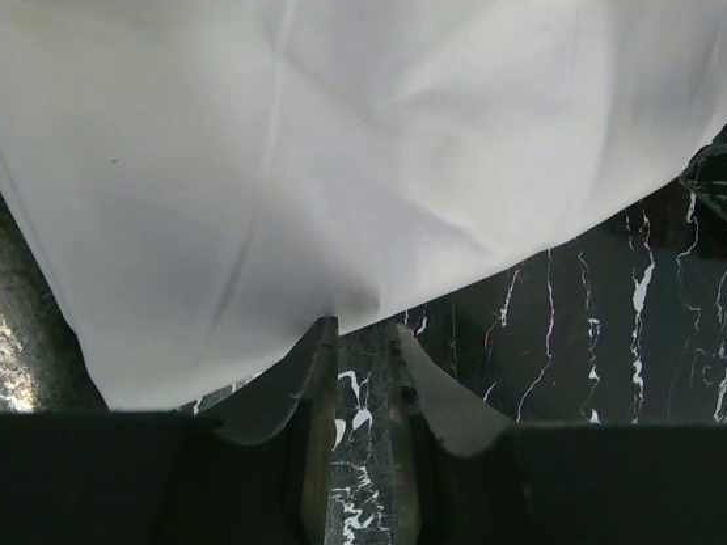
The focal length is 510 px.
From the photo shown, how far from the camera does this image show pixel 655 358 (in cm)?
30.9

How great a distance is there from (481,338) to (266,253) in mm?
122

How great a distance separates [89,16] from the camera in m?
0.117

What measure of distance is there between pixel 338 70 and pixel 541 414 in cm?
21.4

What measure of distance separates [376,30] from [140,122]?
0.066m

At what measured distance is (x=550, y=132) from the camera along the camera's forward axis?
0.165 metres

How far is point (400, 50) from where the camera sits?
0.141m

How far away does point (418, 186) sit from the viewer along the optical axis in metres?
0.159

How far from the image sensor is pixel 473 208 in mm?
167

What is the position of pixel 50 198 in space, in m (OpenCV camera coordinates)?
(-0.078, -0.019, 0.127)

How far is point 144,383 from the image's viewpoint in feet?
0.496

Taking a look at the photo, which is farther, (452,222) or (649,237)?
(649,237)

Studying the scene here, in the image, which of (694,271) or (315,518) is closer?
(315,518)

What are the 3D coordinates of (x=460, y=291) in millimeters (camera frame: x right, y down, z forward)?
(41, 8, 217)

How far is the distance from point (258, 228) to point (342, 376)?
0.081 m

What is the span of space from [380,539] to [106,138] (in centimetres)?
21.3

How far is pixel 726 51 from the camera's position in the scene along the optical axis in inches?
6.96

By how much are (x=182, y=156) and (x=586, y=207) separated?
0.135 m

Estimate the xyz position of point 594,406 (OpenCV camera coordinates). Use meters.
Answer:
(0.134, 0.078, 0.294)

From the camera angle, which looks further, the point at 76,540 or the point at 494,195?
the point at 494,195

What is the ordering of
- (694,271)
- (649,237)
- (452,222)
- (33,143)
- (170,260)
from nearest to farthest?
(33,143) → (170,260) → (452,222) → (649,237) → (694,271)

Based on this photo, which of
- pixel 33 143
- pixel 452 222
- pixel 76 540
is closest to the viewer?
pixel 76 540

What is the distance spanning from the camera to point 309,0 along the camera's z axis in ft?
0.425
